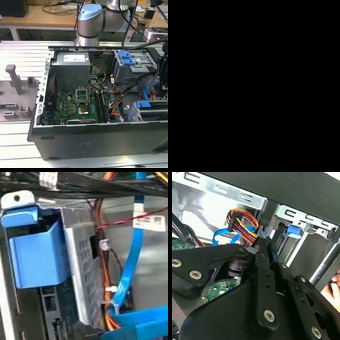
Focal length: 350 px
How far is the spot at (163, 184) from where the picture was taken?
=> 245 mm.
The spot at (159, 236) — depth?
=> 312 mm.
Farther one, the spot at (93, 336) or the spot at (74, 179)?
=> The spot at (74, 179).
